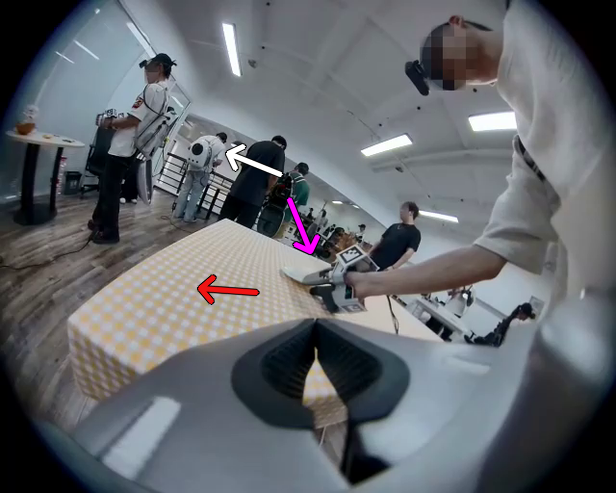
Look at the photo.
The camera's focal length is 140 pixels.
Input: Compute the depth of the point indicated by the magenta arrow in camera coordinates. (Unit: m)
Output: 3.90m
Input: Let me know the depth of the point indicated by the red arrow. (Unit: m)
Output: 0.22m
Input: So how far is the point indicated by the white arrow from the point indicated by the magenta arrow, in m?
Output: 4.29m
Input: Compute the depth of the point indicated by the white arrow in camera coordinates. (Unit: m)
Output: 4.02m
